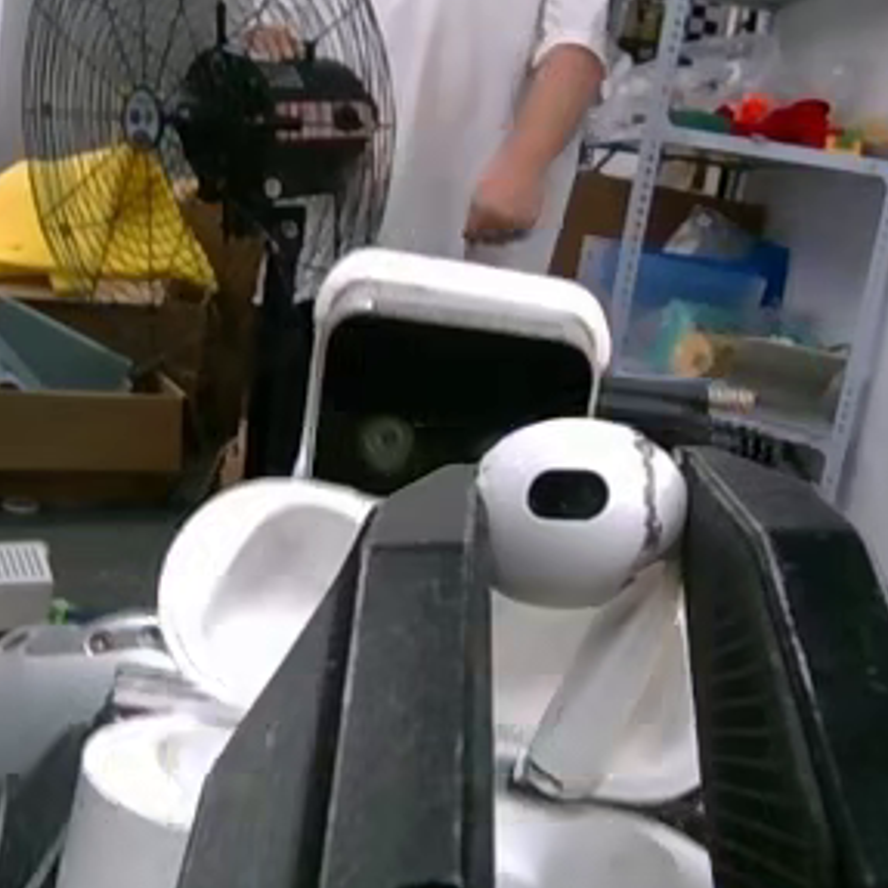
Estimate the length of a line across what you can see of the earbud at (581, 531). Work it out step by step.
Real span ≈ 1.6 cm
Opposite edges: (581, 419), (581, 604)
Span in pixels = 604 - 419 = 185 px
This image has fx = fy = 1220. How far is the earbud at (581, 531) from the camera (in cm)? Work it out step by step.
Depth = focal length · real span / span in pixels = 1220 · 1.6 / 185 = 10.6 cm
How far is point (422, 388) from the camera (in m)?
0.181
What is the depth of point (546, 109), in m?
1.330
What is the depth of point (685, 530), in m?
0.097
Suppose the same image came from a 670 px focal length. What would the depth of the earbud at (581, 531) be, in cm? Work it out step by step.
Depth = focal length · real span / span in pixels = 670 · 1.6 / 185 = 5.8 cm
